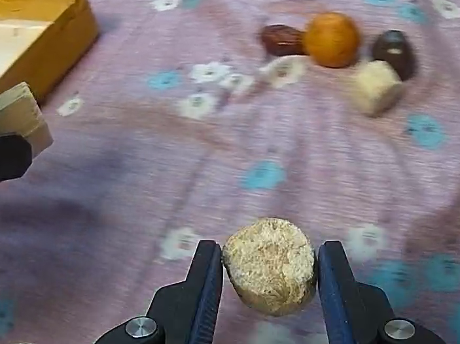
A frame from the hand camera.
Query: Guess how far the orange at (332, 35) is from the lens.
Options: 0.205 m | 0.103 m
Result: 0.205 m
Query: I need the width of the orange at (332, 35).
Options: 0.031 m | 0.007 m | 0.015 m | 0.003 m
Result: 0.031 m
